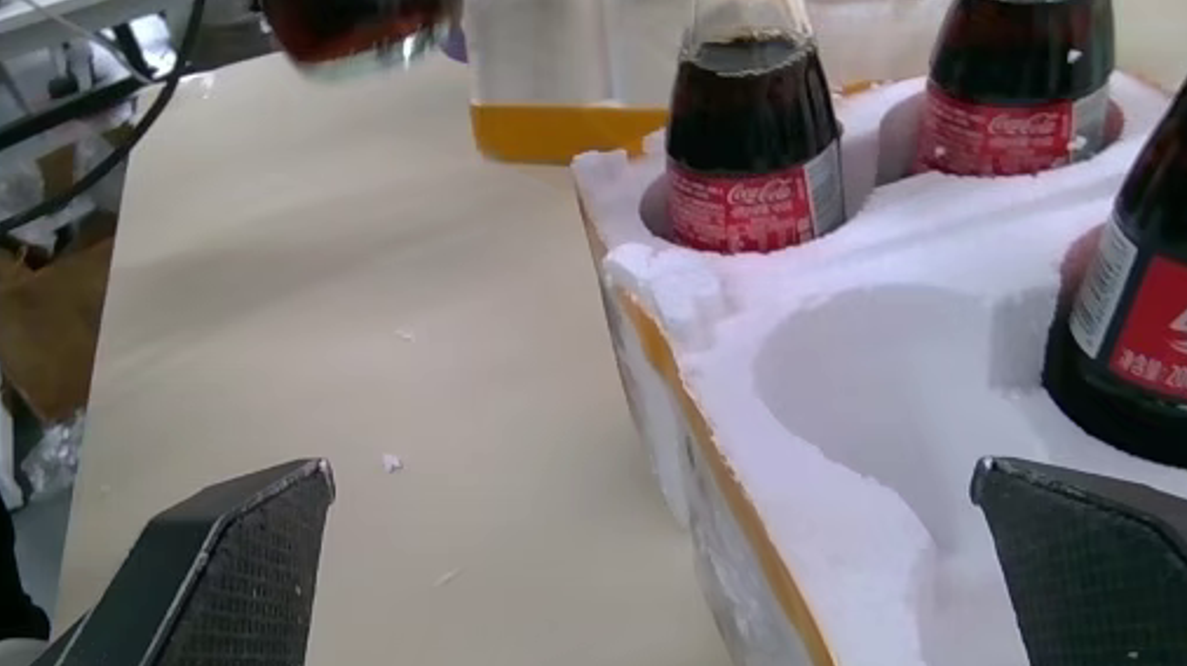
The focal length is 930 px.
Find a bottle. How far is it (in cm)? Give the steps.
Position in the image: (1021, 66)
Edges: (950, 16), (1113, 32)
Size in the image = sqrt((1113 - 950)^2 + (32 - 16)^2) = 164 px
Real size: about 4.2 cm
Distance from the camera = focal length * real size / size in the image = 930 * 4.2 / 164 = 23.8 cm
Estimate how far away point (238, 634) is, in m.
0.07
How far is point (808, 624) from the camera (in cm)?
16.8
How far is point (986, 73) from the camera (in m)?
0.25
